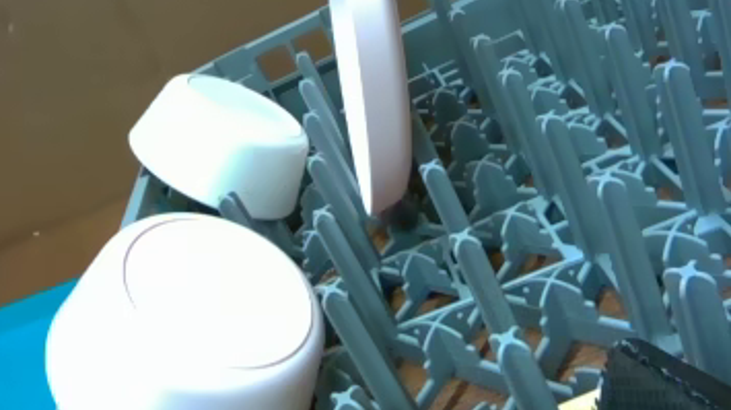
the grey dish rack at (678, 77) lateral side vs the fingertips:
right
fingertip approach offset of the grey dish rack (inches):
7.2
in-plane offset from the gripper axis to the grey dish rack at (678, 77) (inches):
6.3 right and 0.9 down
